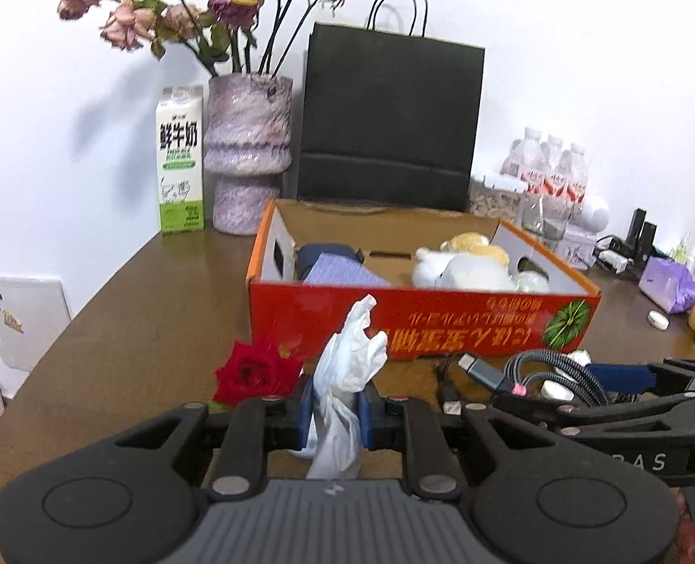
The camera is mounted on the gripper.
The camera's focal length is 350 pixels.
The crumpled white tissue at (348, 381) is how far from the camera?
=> It's 12.9 cm away.
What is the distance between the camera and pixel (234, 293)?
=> Somewhere near 35.8 cm.
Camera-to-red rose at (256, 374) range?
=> Depth: 20.4 cm.
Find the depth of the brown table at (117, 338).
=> I'd estimate 26.6 cm.
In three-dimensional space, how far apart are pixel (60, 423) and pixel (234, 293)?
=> Approximately 22.2 cm.
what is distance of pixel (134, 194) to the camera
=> About 57.0 cm from the camera.
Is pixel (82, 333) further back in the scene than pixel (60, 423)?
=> yep
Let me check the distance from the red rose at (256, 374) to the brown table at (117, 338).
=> That's roughly 16.5 cm.
